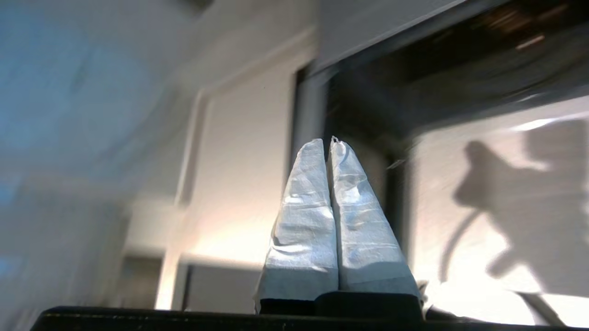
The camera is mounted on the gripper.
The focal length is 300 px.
Estimate the real-world distance between the spot at pixel (520, 198) and the spot at pixel (532, 230). Report lengths in inches. A rough figure will do. Format: JSON

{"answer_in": 2}

Estimate depth: the spot at pixel (571, 257). Report lengths in inches. A rough figure will do. Format: JSON

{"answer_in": 15}

In the actual world, the spot at pixel (550, 269) is how far from the spot at pixel (540, 163)? Report lengths in inches. A rough figure will do. Format: JSON

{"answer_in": 6}

